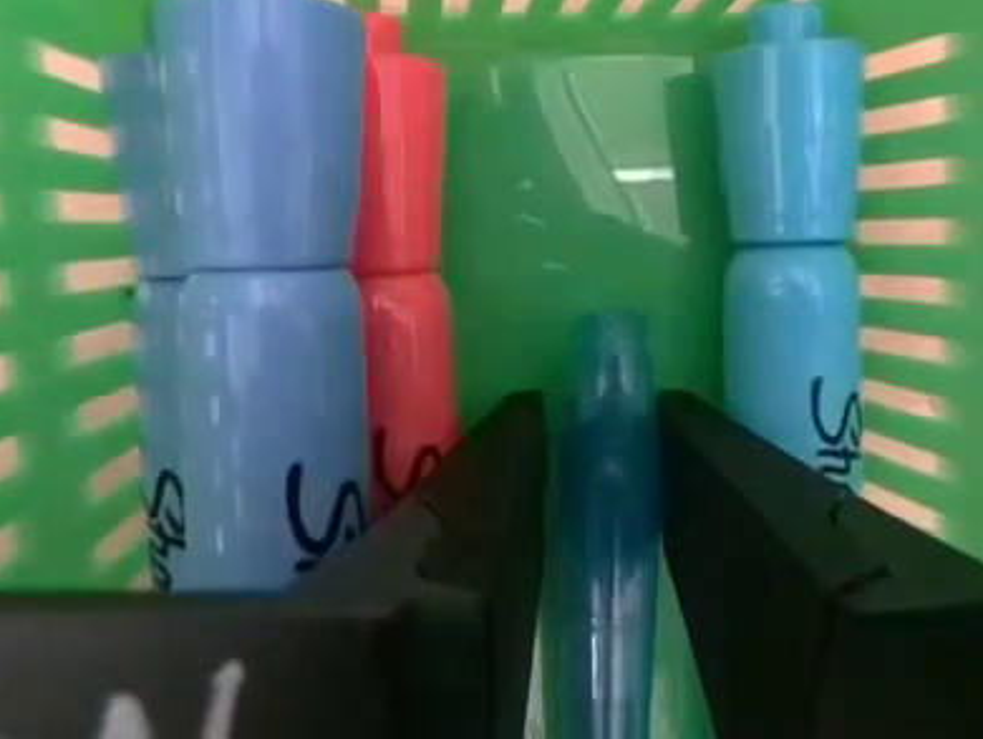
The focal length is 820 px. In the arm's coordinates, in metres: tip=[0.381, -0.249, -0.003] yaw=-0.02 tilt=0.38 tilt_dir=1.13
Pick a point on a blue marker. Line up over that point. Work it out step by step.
Blue marker: at (606, 462)
Going straight down, the gripper lands at: (603, 434)
Offset right in the image ≈ -0.003 m
Offset up in the image ≈ -0.002 m
Image right, in the arm's axes = (cos(yaw), sin(yaw)) = (cos(-0.02), sin(-0.02)) = (1.000, -0.020)
Image up, in the arm's axes = (-sin(yaw), cos(yaw)) = (0.020, 1.000)
Move = offset right × image right + offset up × image up = -0.003 × (1.000, -0.020) + (-0.002) × (0.020, 1.000) = (-0.003, -0.002) m
New position = tip + move = (0.381, -0.249) + (-0.003, -0.002) = (0.378, -0.251) m
Distance to move = √((-0.003)² + (-0.002)²) = 0.004 m
Lined up to begin with (within 0.02 m)? 0.004 < 0.02, so yes
